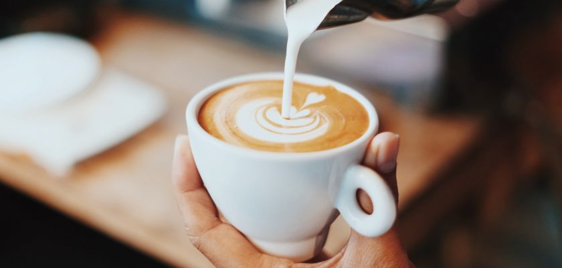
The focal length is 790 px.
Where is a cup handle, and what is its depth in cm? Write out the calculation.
Pixel: (376, 196)
Edge pixels: (350, 167), (381, 234)
Apparent span = sqrt((381 - 350)^2 + (234 - 167)^2) = 74 px
Real span: about 3.3 cm
Depth = focal length * real span / apparent span = 790 * 3.3 / 74 = 35.2 cm
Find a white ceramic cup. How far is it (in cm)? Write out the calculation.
Pixel: (290, 183)
Edge pixels: (192, 149), (395, 217)
Apparent span = sqrt((395 - 192)^2 + (217 - 149)^2) = 214 px
Real span: about 10.0 cm
Depth = focal length * real span / apparent span = 790 * 10.0 / 214 = 36.9 cm
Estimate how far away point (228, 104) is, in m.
0.419
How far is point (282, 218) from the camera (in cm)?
37.9
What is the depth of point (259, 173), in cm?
35.9
